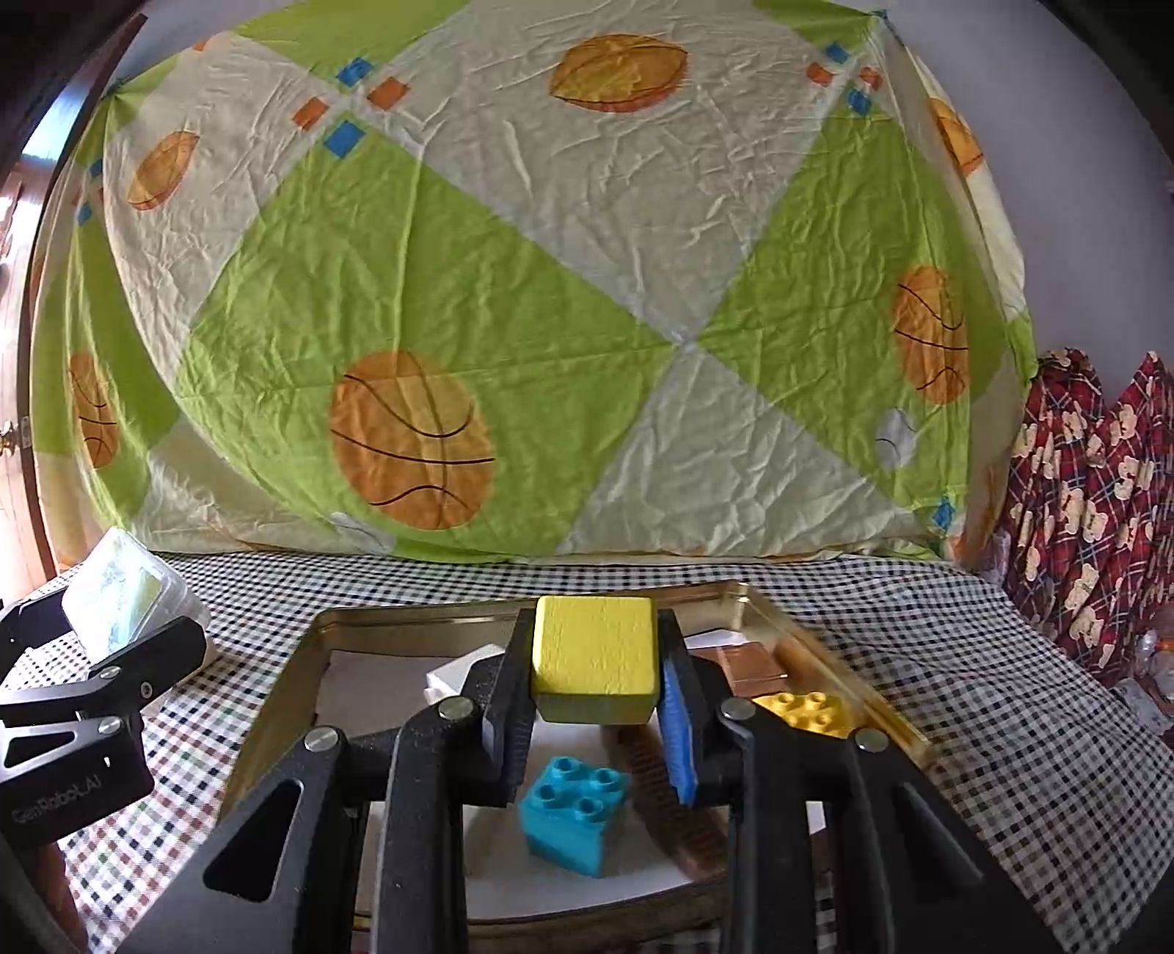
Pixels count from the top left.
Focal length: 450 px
### What does the yellow block near (593,655) measure across?
A) 0.030 meters
B) 0.050 meters
C) 0.085 meters
A

### Which object has the greater depth, the gold tray near (412,615) or the blue brick near (575,813)?
A) the gold tray
B) the blue brick
A

### Estimate the distance that separates the blue brick near (575,813) and the gold tray near (412,615).
A) 0.348 meters
B) 0.170 meters
B

